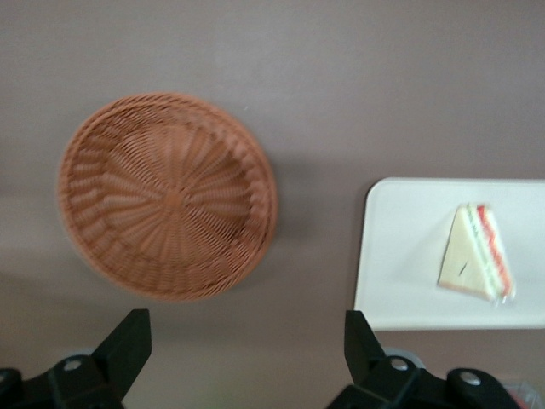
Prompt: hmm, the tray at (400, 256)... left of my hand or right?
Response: right

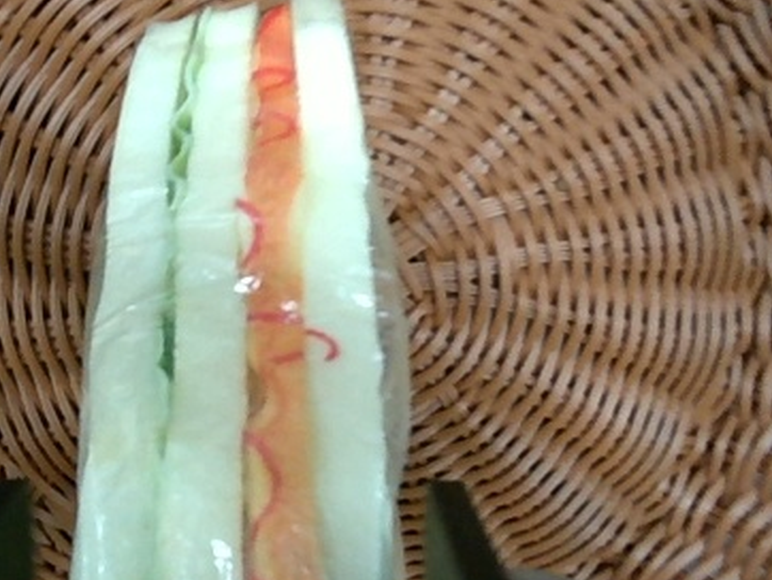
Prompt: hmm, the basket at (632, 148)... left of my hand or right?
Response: right

